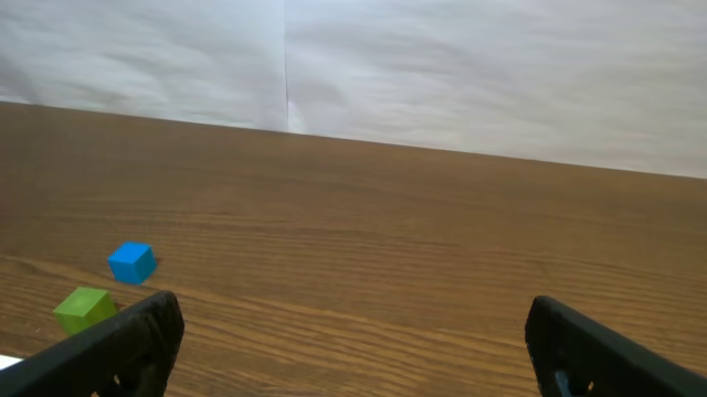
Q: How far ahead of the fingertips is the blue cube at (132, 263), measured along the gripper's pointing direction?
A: 0.180 m
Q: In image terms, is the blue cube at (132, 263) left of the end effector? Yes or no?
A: Yes
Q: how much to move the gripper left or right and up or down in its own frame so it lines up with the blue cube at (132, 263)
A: 0.200 m to the left and 0.126 m down
